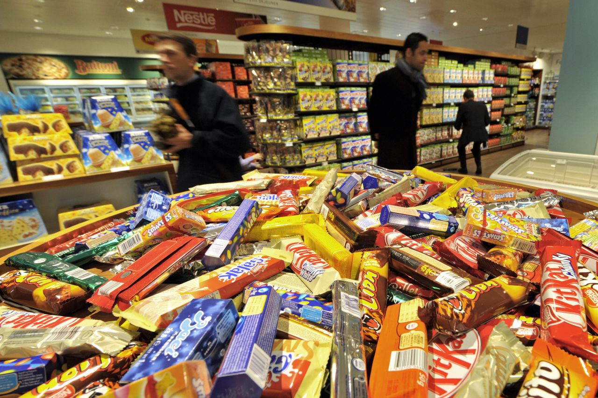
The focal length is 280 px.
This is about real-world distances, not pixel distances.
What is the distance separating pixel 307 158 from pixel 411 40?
219cm

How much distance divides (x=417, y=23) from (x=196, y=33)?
675 cm

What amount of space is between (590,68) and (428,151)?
145 inches

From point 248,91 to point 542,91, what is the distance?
17.0 metres

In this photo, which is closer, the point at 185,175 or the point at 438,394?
the point at 438,394

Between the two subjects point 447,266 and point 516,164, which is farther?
point 516,164

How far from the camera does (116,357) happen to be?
1.83ft

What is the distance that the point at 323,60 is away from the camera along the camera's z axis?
4102mm

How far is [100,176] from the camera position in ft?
7.92

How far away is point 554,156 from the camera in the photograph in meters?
2.25

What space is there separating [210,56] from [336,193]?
5.27 meters

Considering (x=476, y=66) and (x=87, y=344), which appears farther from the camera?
(x=476, y=66)

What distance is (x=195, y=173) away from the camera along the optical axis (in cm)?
185

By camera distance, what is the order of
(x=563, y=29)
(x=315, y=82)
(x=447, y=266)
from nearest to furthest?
(x=447, y=266) < (x=315, y=82) < (x=563, y=29)

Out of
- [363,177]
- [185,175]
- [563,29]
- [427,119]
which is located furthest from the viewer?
[563,29]

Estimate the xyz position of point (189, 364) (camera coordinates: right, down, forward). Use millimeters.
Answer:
(-156, 236, 401)

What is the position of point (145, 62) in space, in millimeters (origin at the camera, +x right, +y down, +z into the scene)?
(-4961, -4425, 9086)

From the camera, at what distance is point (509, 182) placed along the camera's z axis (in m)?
1.52

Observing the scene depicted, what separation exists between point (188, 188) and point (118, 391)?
163cm

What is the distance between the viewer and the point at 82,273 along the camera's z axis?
0.87 metres

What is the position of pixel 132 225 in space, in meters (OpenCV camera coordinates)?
(-0.72, 0.11, 1.22)

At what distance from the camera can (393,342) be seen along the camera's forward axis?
544 mm

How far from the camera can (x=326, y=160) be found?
15.0 ft
